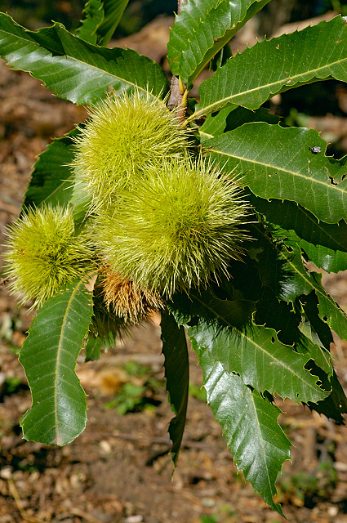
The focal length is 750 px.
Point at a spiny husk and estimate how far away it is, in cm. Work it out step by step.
Location: (175, 226)
Opposite edges: (104, 257), (240, 197)
Span in pixels = √((240 - 104)² + (257 - 197)²) = 149 px
Real span ≈ 7.2 cm
Depth = focal length · real span / span in pixels = 750 · 7.2 / 149 = 36.2 cm
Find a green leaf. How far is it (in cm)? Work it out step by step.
Location: (246, 426)
Opposite edges: (207, 350), (281, 513)
Span in pixels = √((281 - 207)² + (513 - 350)²) = 179 px
Real span ≈ 9.5 cm
Depth = focal length · real span / span in pixels = 750 · 9.5 / 179 = 39.8 cm
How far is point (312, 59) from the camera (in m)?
0.36
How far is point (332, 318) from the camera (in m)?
0.39
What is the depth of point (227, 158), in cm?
37.9
